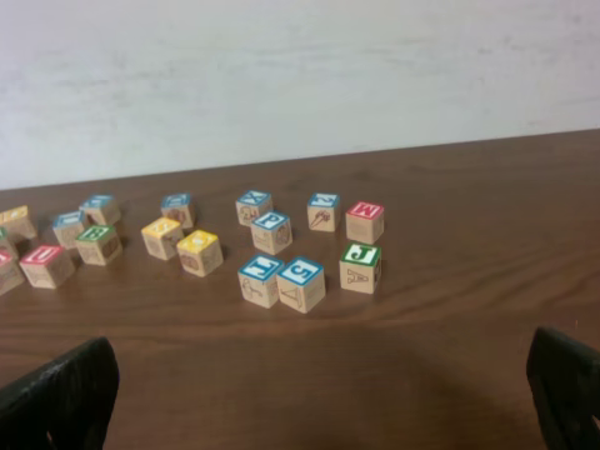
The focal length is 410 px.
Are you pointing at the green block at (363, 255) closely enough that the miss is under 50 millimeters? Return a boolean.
false
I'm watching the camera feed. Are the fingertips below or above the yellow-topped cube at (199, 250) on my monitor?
The fingertips appear below the yellow-topped cube at (199, 250) in the photo.
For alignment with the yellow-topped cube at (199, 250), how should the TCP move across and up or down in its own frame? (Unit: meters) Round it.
To center the yellow-topped cube at (199, 250) on the tool axis, the gripper moves 0.11 meters to the left and 0.11 meters down.
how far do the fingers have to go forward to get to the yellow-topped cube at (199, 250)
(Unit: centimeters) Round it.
Along the gripper's pointing direction, the yellow-topped cube at (199, 250) lies ahead of the fingertips by 26 centimeters.
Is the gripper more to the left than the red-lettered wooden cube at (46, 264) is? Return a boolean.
false
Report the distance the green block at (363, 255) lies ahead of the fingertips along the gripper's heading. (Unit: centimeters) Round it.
For the fingertips to be even with the green block at (363, 255), the arm must advance 23 centimeters.
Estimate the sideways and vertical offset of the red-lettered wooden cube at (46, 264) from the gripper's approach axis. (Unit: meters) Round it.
To center the red-lettered wooden cube at (46, 264) on the tool axis, the gripper moves 0.25 meters to the left and 0.12 meters down.
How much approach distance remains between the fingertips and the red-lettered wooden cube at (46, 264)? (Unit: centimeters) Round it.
The forward distance from the fingertips along the approach axis to the red-lettered wooden cube at (46, 264) is 26 centimeters.
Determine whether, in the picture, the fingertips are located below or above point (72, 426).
The fingertips appear above point (72, 426) in the picture.
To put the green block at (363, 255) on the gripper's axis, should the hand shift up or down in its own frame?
In gripper coordinates, the vertical direction toward the green block at (363, 255) is down.
